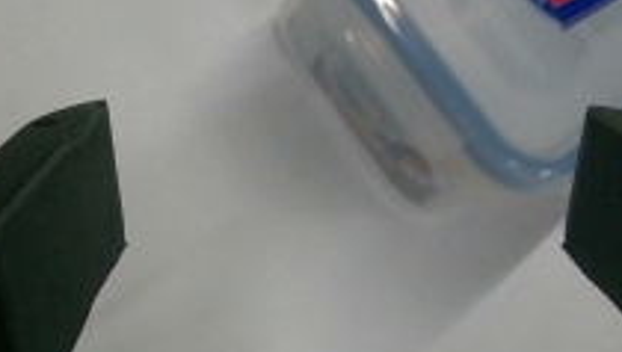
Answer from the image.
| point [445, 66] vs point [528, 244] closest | point [445, 66] |
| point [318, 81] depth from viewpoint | 18.3 centimetres |
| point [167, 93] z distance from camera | 17.1 centimetres |
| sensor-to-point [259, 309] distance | 15.8 centimetres |
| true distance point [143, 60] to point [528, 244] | 12.5 centimetres |
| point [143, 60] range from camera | 17.2 centimetres |
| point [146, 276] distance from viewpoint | 15.1 centimetres |
